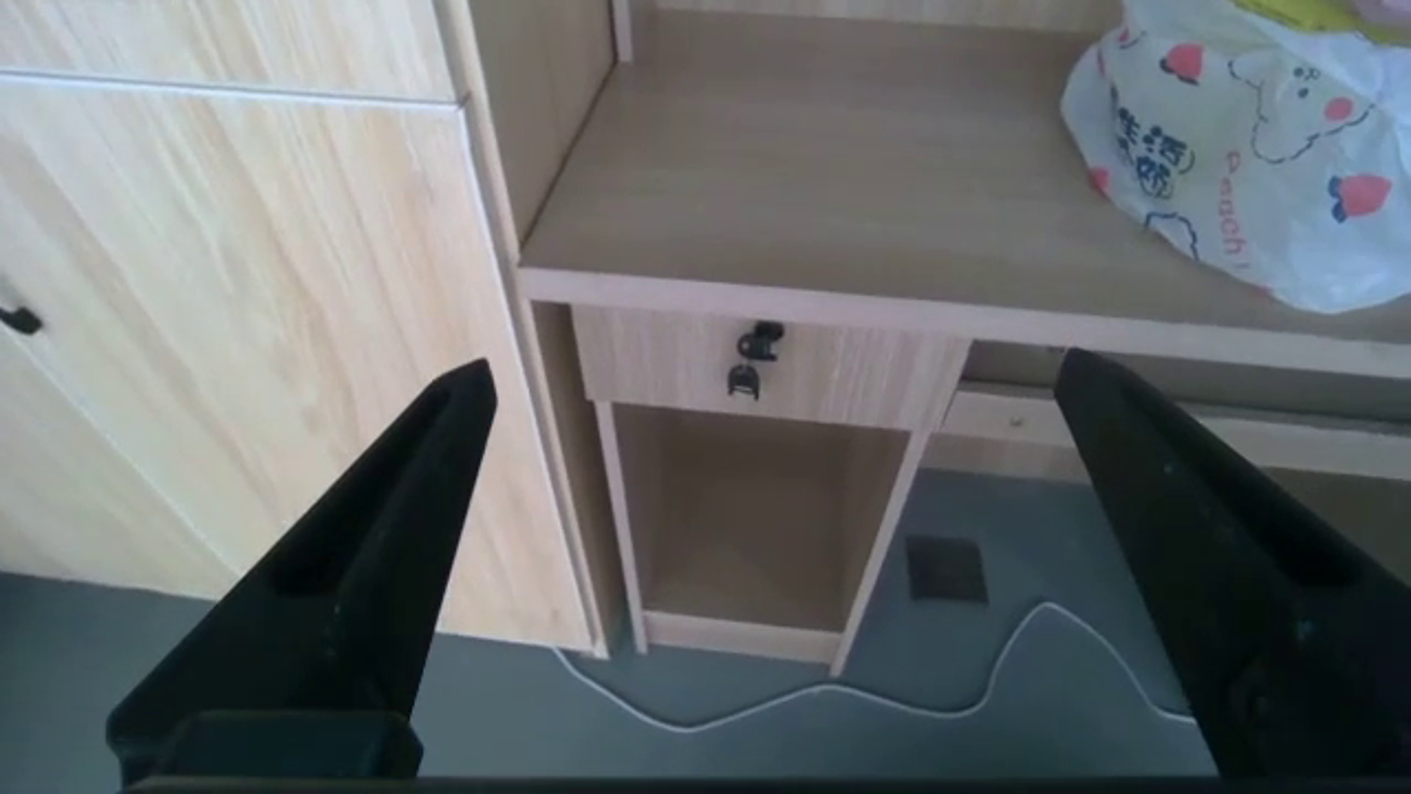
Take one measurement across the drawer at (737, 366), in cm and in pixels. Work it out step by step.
Real size ≈ 27.4 cm
Edges: (581, 354), (950, 384)
Apparent size = sqrt((950 - 581)^2 + (384 - 354)^2) = 370 px
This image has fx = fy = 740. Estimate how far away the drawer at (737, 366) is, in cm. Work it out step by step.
Depth = focal length * real size / apparent size = 740 * 27.4 / 370 = 54.8 cm
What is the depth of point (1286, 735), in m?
0.080
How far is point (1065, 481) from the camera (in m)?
1.185
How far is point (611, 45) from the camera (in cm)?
66.4
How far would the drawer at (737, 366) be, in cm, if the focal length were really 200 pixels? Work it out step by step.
Depth = focal length * real size / apparent size = 200 * 27.4 / 370 = 14.8 cm
